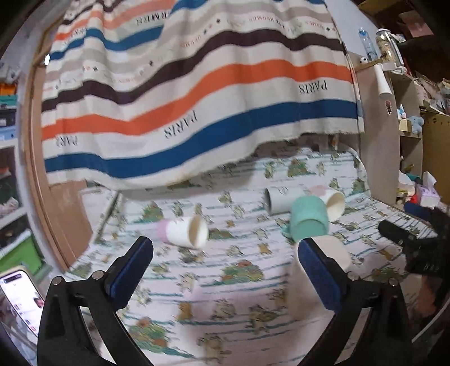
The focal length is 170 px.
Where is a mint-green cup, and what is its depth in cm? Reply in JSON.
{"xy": [308, 211], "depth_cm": 30.6}
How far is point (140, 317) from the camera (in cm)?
19.1
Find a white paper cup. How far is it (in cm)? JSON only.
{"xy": [183, 231], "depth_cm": 34.7}
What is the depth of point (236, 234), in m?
0.42
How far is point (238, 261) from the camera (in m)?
0.32
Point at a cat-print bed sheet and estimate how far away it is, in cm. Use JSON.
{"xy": [213, 305], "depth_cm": 22.0}
